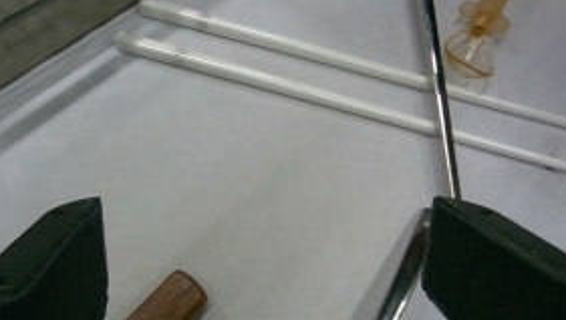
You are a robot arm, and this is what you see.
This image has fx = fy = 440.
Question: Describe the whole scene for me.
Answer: Two long white sticks lie side by side across a pale surface, with a thin shiny metal piece crossing over them. A translucent amber item sits at the upper right, and the end of a brown wooden object shows at the bottom. Two dark gripper fingers come in from the lower left and lower right.

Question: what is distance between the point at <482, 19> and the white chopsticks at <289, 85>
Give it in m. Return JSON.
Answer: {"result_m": 0.121}

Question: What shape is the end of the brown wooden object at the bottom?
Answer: It has a blunt end with rounded edges.

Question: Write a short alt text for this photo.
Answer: Assorted thin utensils lie on a pale surface, seen between two dark gripper fingers.

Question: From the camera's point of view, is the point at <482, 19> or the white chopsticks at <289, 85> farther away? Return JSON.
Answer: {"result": "point at <482, 19>"}

